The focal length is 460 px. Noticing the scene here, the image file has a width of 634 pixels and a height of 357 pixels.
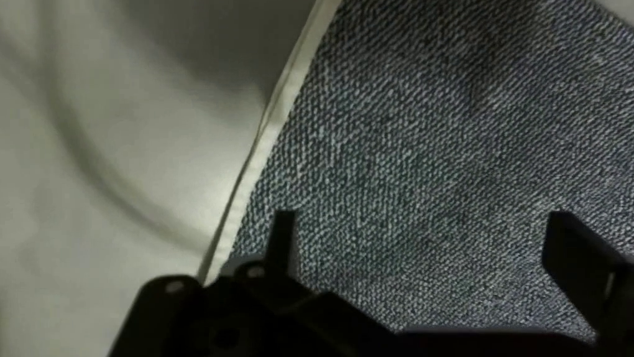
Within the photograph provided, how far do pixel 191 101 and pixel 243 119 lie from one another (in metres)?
0.025

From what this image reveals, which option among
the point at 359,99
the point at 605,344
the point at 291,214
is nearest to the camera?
the point at 605,344

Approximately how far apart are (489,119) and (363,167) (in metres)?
0.069

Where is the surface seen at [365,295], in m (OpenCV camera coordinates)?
(0.027, 0.065, 0.251)

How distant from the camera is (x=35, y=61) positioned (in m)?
0.206

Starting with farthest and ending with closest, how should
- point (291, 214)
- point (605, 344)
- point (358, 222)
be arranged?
point (358, 222), point (291, 214), point (605, 344)

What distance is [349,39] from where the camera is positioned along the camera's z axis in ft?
0.686

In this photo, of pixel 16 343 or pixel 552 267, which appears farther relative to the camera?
pixel 16 343

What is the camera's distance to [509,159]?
23.7 centimetres

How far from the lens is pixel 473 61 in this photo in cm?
22.2

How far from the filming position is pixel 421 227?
24.4 centimetres

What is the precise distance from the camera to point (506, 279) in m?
0.260

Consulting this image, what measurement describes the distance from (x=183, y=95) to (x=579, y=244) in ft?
0.573

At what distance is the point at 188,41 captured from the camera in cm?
21.1

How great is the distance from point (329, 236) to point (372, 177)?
38 millimetres

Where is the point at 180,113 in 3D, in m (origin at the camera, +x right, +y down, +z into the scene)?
(-0.065, -0.031, 0.220)

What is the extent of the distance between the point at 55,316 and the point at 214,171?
0.114 meters

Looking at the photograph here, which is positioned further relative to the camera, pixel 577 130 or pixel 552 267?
pixel 577 130

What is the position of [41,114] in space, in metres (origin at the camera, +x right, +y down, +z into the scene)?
(-0.124, -0.029, 0.213)

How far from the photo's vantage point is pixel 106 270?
240 millimetres

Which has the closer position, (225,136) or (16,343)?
(225,136)

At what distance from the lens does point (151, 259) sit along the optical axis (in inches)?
9.50

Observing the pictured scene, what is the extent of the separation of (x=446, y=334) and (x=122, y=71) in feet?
0.602
